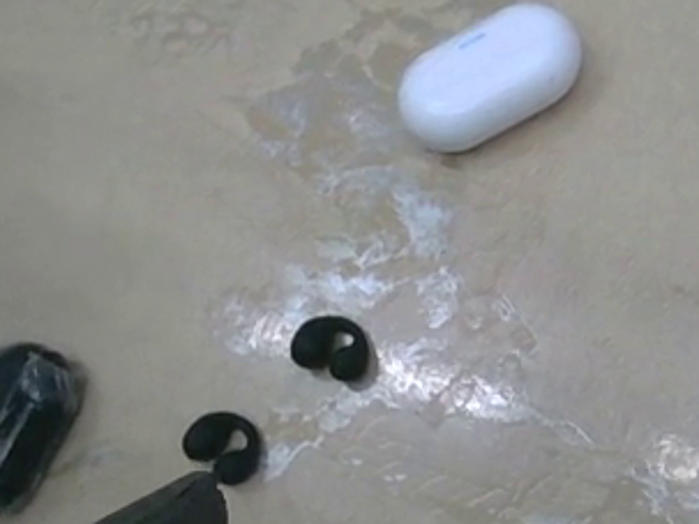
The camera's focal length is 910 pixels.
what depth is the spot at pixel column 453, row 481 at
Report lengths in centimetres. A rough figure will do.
I'd estimate 29 cm.
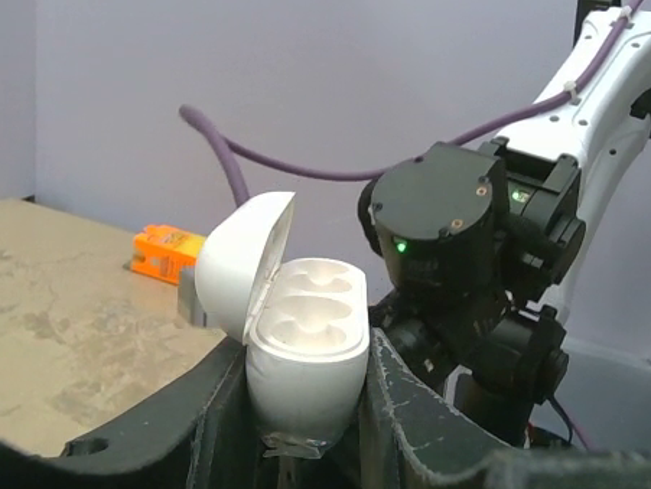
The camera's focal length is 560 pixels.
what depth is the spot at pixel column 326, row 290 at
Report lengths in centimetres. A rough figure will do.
I'd estimate 13 cm.
